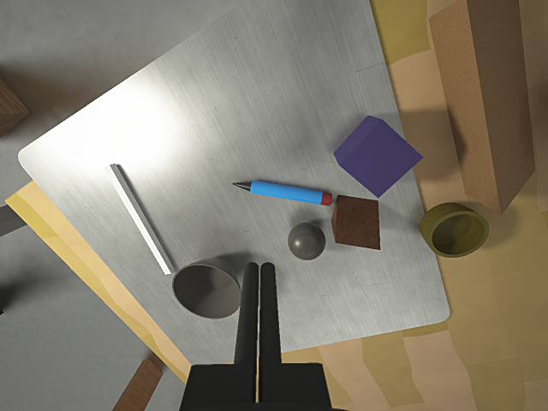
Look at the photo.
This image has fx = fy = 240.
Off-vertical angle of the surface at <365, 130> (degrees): 1°
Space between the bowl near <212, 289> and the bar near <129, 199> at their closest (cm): 2.9 cm
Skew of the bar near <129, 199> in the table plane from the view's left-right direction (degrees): 73°
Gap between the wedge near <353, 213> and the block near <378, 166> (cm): 1.8 cm
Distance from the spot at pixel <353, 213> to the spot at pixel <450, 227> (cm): 10.2 cm
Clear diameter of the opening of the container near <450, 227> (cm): 4.4 cm
